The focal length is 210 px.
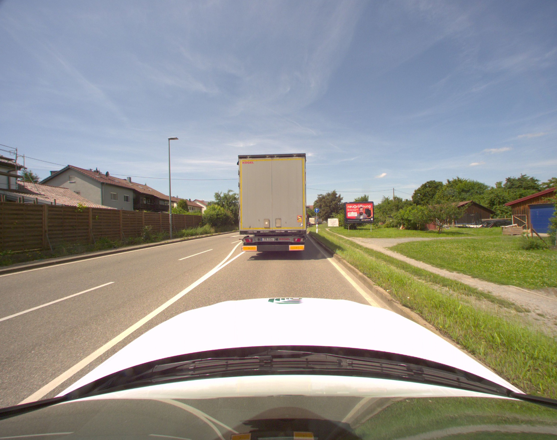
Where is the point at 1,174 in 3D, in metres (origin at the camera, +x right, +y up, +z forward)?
(-24.90, 3.83, 18.47)

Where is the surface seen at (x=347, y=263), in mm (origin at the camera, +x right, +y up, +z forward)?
(2023, -1351, 6451)

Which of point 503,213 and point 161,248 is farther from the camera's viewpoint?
point 503,213

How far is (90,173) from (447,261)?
4539 centimetres

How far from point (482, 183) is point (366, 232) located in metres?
43.5

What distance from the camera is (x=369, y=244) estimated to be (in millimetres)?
15553

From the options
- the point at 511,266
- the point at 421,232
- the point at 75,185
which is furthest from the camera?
the point at 75,185

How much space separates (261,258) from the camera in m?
8.19

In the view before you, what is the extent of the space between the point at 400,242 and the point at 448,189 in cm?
4846

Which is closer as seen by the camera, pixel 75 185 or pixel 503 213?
pixel 75 185

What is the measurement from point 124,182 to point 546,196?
6143 centimetres

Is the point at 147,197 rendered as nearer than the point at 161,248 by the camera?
No

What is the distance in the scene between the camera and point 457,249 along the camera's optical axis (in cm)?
1132

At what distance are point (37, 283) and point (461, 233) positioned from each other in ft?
107

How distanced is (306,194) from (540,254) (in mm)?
10685

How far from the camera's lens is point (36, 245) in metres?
8.17

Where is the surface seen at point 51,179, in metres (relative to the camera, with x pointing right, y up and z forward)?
(-34.55, 5.74, 31.18)

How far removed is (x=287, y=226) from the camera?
7831 mm

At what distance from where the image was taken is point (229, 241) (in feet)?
51.0

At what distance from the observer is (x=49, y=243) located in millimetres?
8584

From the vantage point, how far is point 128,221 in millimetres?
12909

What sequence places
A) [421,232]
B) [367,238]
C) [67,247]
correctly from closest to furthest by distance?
[67,247] → [367,238] → [421,232]

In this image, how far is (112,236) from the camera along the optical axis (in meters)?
11.6
